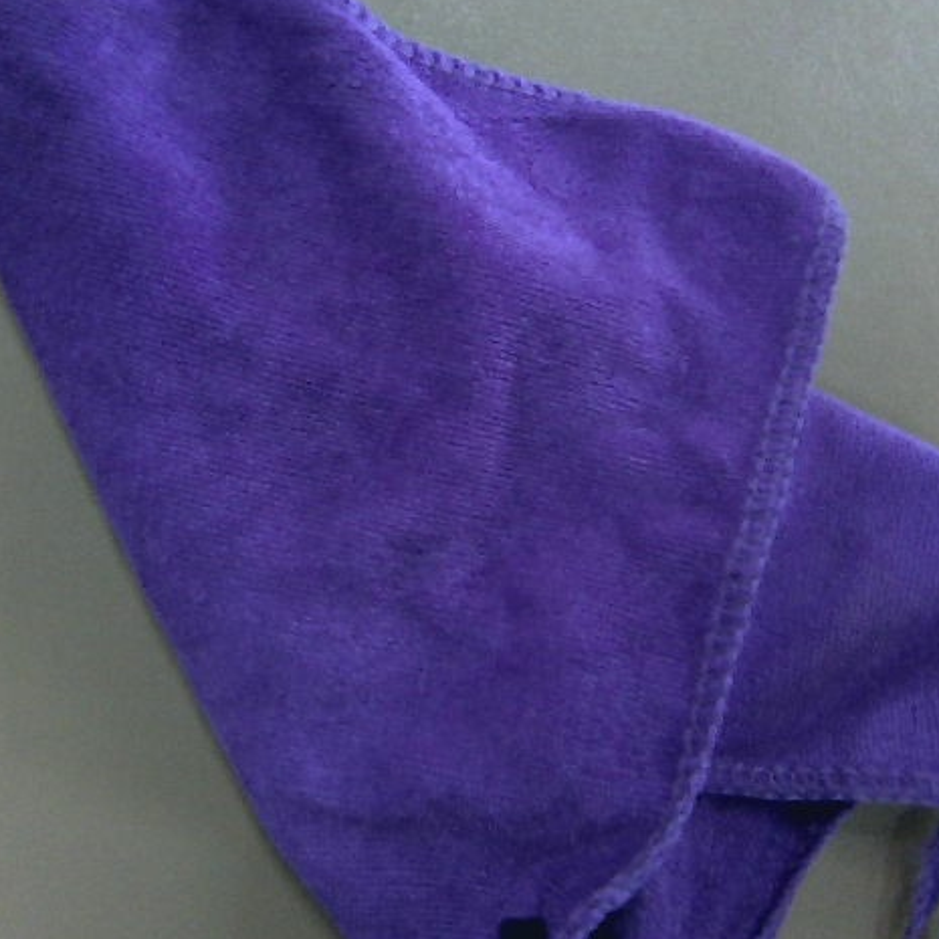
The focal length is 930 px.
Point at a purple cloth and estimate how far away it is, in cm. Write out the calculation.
Position in the image: (556, 610)
Endpoints: (154, 607), (837, 265)
Size in the image = √((837 − 154)² + (607 − 265)²) = 764 px
Actual size ≈ 13.4 cm
Distance from the camera = focal length × actual size / size in the image = 930 × 13.4 / 764 = 16.3 cm
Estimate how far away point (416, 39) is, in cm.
18.1
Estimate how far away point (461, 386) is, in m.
0.161
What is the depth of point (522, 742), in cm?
15.6
